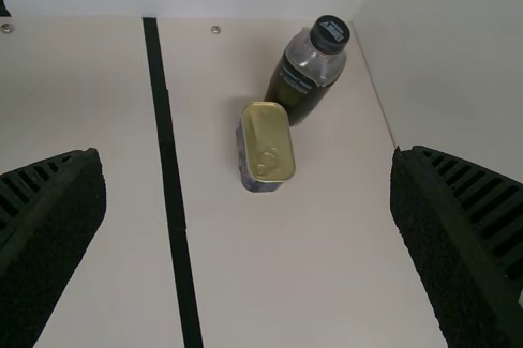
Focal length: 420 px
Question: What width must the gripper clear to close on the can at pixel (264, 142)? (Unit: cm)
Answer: 6.1 cm

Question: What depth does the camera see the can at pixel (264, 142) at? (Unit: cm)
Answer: 48.4 cm

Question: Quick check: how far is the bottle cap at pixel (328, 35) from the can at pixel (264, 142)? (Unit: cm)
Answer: 14.1 cm

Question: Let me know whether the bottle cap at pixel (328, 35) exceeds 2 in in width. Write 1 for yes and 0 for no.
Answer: 0

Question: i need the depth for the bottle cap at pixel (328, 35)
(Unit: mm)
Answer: 427 mm

